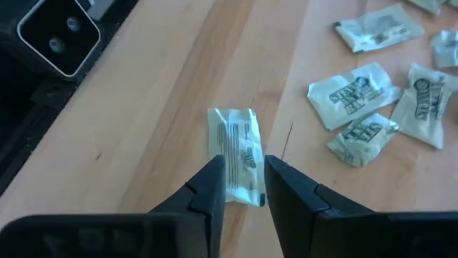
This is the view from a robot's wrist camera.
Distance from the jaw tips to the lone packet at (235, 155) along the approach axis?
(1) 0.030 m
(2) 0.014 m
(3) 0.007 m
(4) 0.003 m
1
